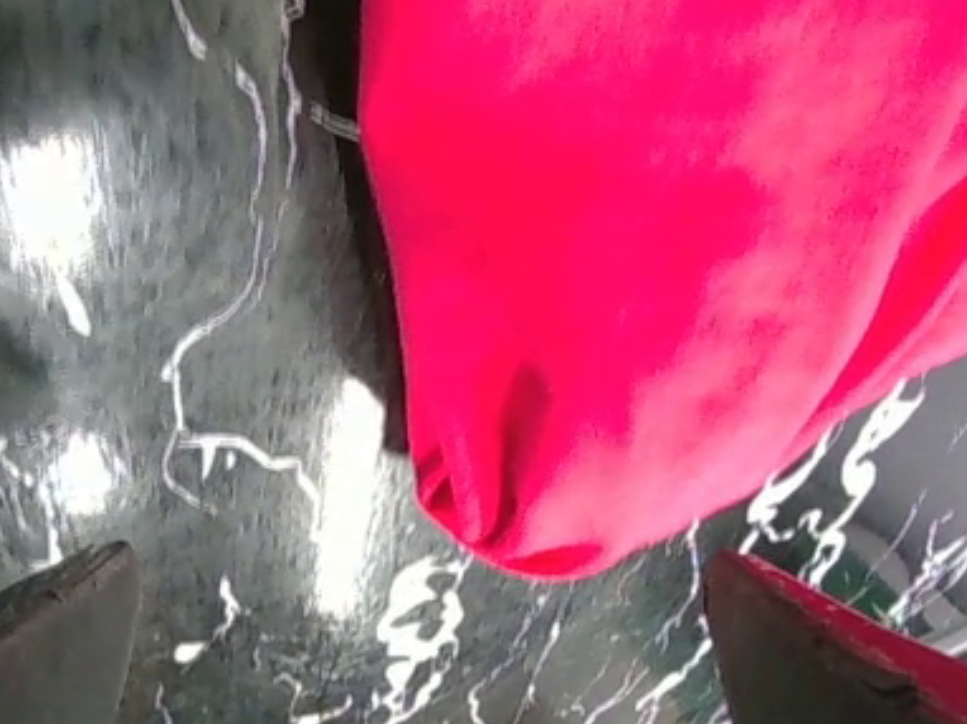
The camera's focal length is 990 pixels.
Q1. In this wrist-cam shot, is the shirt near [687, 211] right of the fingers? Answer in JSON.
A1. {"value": true}

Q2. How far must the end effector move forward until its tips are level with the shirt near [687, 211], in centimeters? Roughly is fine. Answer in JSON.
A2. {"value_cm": 5}

